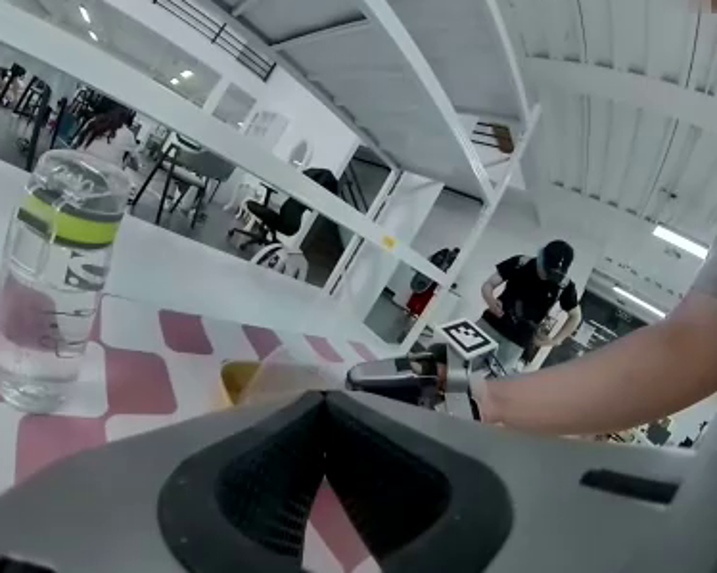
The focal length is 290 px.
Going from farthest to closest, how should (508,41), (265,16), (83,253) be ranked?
(508,41) → (265,16) → (83,253)

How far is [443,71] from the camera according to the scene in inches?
44.24

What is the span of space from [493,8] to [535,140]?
2368 mm

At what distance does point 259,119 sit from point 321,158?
1.835 m

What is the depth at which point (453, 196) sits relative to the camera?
4.733m

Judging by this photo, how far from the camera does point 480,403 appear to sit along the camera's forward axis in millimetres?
324

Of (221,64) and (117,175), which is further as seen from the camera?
(221,64)

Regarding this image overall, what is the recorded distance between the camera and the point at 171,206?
7.656 feet

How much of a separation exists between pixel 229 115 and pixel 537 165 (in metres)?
5.560

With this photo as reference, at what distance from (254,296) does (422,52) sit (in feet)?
4.117

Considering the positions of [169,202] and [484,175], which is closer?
[484,175]

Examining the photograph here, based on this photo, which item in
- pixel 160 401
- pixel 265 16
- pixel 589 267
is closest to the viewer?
pixel 160 401

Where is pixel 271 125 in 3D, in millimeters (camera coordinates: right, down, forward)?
(-1383, -2624, 4147)

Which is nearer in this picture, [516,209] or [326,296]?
[326,296]

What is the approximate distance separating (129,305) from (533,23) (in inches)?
102.70

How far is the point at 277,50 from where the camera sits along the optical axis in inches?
31.58

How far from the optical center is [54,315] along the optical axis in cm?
11.9

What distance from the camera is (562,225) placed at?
3972 mm

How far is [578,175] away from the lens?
2848 millimetres

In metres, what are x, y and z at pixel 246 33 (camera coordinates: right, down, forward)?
(-0.363, -0.864, 0.729)

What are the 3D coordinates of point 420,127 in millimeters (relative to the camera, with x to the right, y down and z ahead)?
(229, -549, 924)

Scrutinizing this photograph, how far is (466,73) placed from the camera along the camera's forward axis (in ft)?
3.442

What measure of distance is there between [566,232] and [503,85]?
404.0 cm
